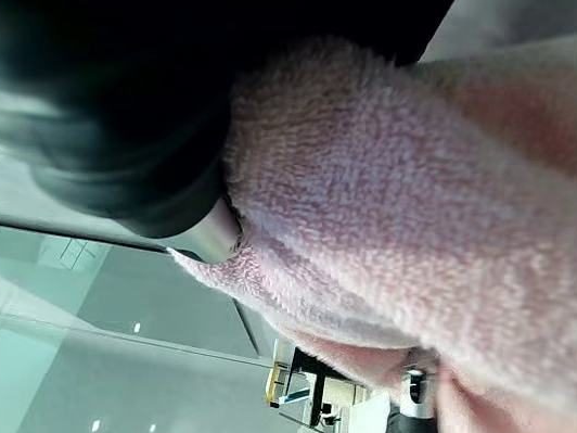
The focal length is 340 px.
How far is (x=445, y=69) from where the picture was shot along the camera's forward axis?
94 mm

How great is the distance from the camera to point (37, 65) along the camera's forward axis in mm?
52

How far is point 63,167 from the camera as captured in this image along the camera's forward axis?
0.067 m

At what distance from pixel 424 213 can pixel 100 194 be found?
81 mm

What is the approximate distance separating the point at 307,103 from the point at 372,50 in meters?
0.024

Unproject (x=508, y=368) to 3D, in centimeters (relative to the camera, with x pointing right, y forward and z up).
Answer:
(5.0, 7.7, -3.4)

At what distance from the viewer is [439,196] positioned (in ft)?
0.290

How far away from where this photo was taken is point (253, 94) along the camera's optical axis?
0.088 metres

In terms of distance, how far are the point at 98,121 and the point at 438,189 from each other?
0.076 metres

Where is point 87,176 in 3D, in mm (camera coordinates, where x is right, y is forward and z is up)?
(-41, 69, 8)

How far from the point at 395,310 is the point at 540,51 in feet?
0.258

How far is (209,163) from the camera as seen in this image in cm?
8.4

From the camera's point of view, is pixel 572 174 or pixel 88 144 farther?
pixel 572 174

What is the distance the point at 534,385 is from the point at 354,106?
7.5 centimetres

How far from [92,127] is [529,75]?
10.4cm

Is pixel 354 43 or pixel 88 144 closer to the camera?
pixel 88 144

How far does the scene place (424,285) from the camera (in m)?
0.089

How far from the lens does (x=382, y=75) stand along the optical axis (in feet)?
0.267

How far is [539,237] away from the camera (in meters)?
0.074

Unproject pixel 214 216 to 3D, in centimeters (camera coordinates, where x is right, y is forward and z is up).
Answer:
(-2.0, 9.0, 0.0)
